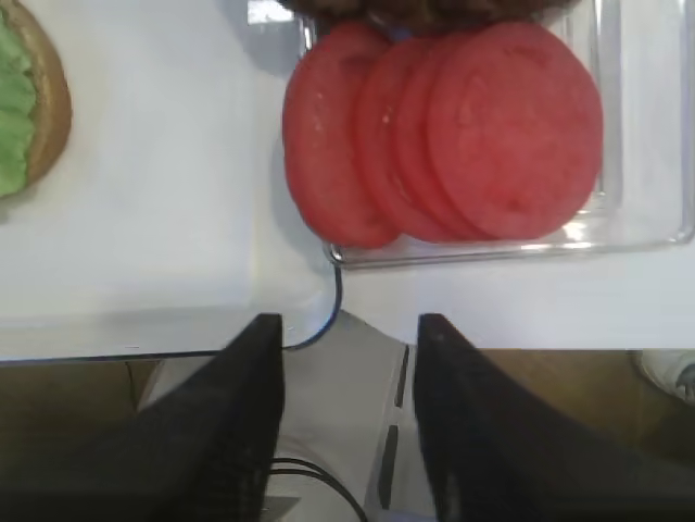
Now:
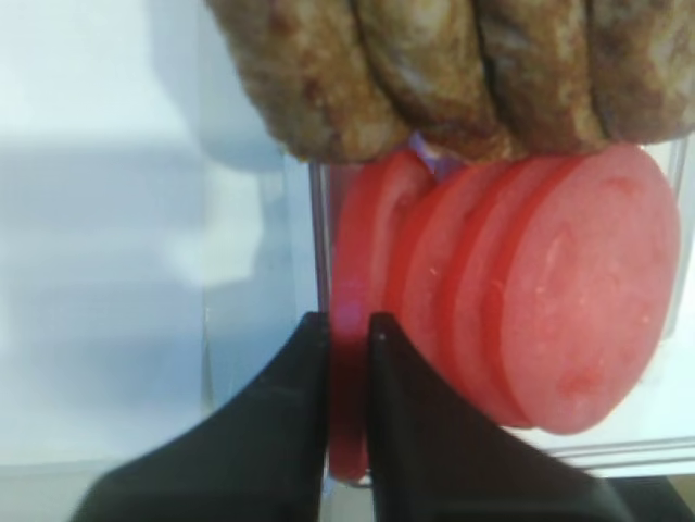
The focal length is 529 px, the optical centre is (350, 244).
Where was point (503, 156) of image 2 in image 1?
[426, 21]
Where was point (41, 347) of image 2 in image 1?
[142, 213]
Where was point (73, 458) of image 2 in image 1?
[157, 304]
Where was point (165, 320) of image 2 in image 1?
[222, 192]
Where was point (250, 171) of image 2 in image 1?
[278, 77]
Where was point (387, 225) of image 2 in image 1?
[346, 66]
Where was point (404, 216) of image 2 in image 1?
[361, 67]
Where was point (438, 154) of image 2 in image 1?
[377, 18]
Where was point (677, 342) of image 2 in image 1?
[631, 215]
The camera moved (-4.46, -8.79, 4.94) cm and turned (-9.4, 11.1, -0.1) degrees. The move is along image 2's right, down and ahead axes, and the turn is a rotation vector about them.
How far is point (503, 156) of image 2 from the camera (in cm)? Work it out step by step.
Match in image 1: (426, 21)
Lens distortion: small
Corrected for the turn = (426, 21) rotated by (9.4, -11.1, 0.1) degrees = (325, -87)
Shift in y = -87 - 156 = -243 px
Pixels from centre = -87 - 244 = -331 px
Depth = (focal length * move down - pixels from centre * move ahead) / shift = (529 * (-8.79) - (-331) * 4.94) / (-243) = (-4649.91 - (-1635.14)) / (-243) = -3014.77 / (-243) = 12.4 cm
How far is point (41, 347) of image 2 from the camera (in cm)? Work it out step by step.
Match in image 1: (142, 213)
Lens distortion: small
Corrected for the turn = (142, 213) rotated by (9.4, -11.1, 0.1) degrees = (5, 115)
Shift in y = 115 - 347 = -232 px
Pixels from centre = 115 - 244 = -129 px
Depth = (focal length * move down - pixels from centre * move ahead) / shift = (529 * (-8.79) - (-129) * 4.94) / (-232) = (-4649.91 - (-637.26)) / (-232) = -4012.65 / (-232) = 17.3 cm
